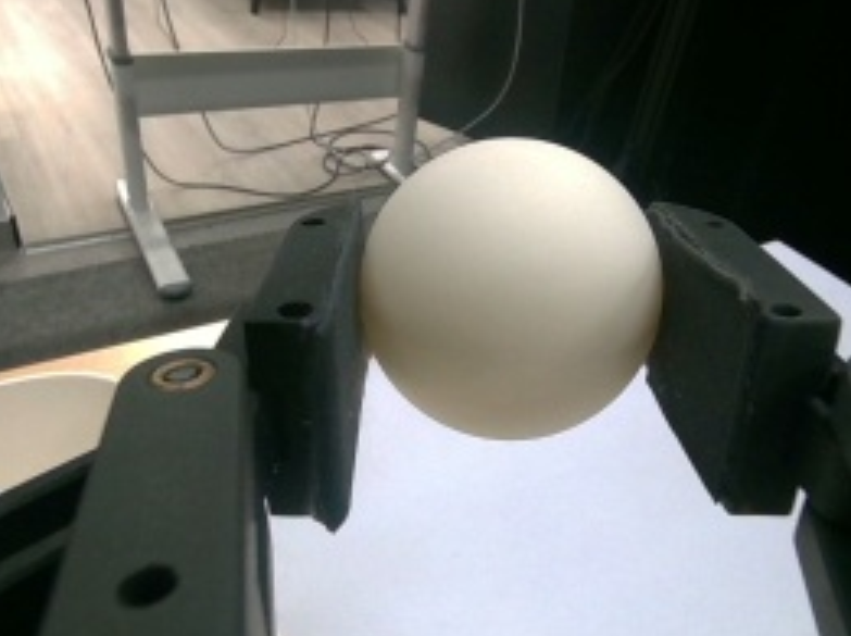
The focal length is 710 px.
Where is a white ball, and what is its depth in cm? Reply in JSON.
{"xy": [510, 282], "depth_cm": 10.0}
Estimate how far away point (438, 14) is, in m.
2.199
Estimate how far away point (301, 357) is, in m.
0.080
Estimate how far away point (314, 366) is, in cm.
8.1
